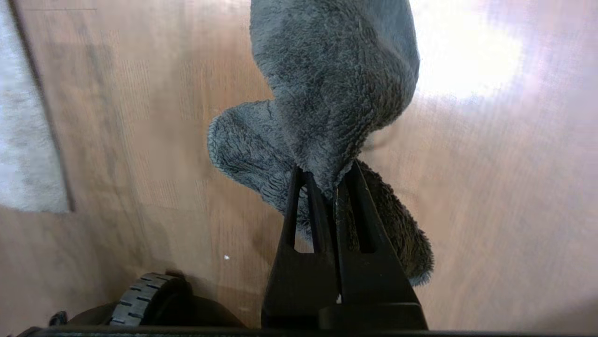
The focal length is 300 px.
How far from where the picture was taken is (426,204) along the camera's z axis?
1.332 feet

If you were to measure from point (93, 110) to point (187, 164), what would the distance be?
0.577ft

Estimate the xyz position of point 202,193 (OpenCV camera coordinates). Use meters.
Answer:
(-0.154, 0.045, 0.483)

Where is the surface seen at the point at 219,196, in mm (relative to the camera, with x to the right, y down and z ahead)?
(-125, 51, 478)

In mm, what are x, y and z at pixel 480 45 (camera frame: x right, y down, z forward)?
(203, -132, 332)

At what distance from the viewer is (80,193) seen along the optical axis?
1.795ft

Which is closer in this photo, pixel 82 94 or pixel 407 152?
pixel 407 152

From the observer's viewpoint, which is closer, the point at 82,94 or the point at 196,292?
the point at 82,94

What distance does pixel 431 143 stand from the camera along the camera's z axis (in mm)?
378

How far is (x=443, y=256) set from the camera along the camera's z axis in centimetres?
42.6

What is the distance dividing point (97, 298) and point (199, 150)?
463 millimetres

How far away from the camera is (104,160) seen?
19.96 inches

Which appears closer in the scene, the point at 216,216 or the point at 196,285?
the point at 216,216

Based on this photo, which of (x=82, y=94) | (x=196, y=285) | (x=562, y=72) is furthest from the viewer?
(x=196, y=285)

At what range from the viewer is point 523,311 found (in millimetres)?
428

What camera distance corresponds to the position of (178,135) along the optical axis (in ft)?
1.499

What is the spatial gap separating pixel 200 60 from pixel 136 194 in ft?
0.862

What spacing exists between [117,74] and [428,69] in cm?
43.1

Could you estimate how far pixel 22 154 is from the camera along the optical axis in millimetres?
524

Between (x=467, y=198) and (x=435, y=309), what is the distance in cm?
19.2

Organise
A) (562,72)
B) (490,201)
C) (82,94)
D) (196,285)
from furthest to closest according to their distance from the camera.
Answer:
(196,285)
(82,94)
(490,201)
(562,72)

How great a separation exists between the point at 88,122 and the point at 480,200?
60.0cm

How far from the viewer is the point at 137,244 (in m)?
0.558
